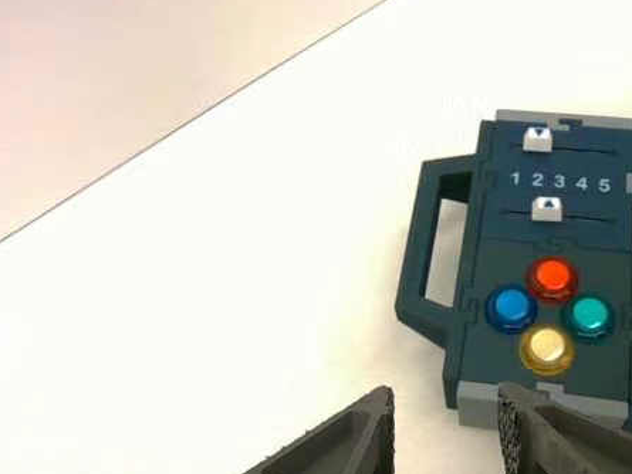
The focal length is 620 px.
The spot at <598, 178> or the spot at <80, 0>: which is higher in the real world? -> The spot at <80, 0>.
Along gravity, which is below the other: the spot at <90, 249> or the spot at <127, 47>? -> The spot at <90, 249>.
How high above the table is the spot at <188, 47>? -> About 5.4 cm.
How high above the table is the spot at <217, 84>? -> About 1.5 cm.
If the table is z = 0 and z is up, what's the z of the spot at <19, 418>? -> About 0.0 cm.
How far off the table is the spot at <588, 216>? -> About 8.9 cm.
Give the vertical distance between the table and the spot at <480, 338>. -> About 8.9 cm.
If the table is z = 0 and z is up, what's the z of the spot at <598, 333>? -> About 9.3 cm.
